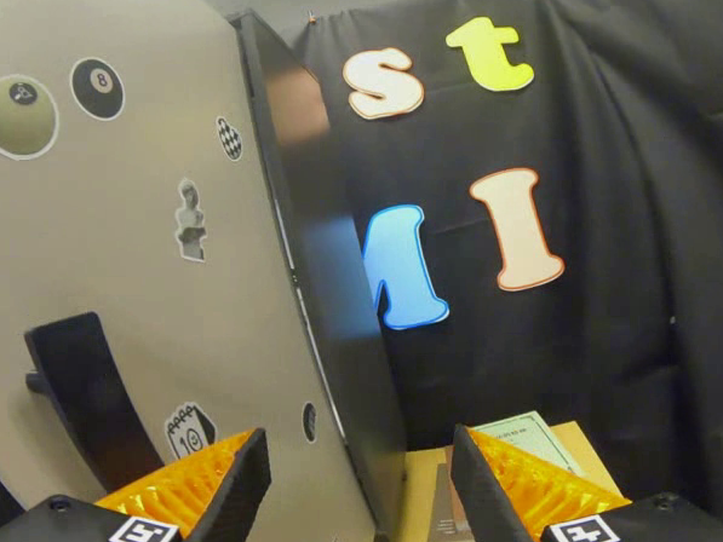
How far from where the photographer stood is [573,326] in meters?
0.814

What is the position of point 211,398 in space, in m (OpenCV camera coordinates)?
(-0.094, 0.090, 0.216)

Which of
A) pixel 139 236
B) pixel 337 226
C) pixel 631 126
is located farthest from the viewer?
pixel 631 126

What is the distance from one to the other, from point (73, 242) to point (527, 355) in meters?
0.907

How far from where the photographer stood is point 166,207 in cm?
21.5

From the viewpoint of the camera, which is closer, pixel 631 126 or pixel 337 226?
pixel 337 226

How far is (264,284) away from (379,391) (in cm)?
35.5

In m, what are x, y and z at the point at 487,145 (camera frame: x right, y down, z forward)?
(0.296, -0.335, 0.829)

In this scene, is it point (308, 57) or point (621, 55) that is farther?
point (308, 57)

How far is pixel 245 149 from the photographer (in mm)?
343

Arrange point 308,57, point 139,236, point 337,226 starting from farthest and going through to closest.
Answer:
point 308,57, point 337,226, point 139,236

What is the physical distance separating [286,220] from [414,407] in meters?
0.667

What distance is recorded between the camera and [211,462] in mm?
110

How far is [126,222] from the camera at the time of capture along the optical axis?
6.98 inches

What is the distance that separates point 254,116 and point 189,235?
20.9cm

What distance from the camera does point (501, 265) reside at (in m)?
0.837

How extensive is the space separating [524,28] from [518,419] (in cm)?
111.1

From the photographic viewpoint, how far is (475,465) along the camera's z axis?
0.110 meters

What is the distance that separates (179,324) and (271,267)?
0.152 m

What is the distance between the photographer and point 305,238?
40.2 centimetres

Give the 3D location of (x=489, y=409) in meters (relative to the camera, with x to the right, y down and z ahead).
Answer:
(0.315, 0.384, 0.851)

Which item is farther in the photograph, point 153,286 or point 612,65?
point 612,65

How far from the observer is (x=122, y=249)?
0.172 metres
